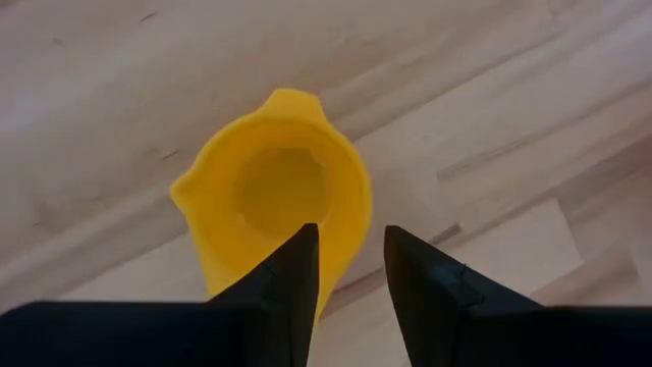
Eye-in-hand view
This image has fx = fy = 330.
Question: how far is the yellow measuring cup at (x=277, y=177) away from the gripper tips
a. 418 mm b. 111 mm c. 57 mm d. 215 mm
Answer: c

